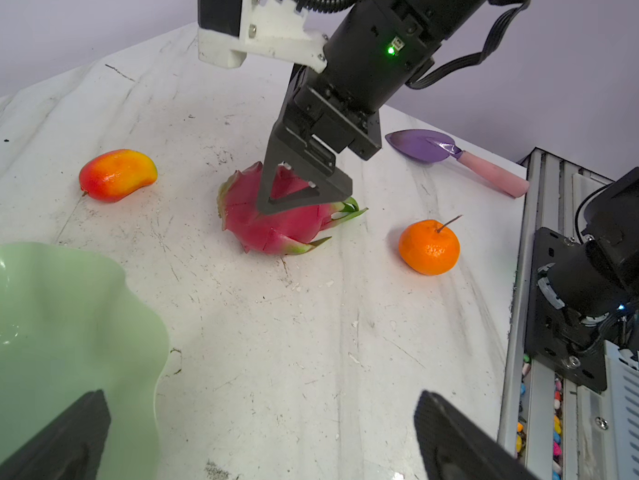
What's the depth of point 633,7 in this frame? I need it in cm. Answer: The depth is 48.1 cm.
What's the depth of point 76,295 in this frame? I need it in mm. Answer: Estimated at 231 mm.
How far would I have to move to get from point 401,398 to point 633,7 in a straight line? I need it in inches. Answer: Roughly 22.1 in in a straight line.
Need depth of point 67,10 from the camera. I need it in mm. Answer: About 428 mm from the camera.
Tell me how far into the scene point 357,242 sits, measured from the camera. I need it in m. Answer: Somewhere near 0.393 m.
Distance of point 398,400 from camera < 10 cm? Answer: No
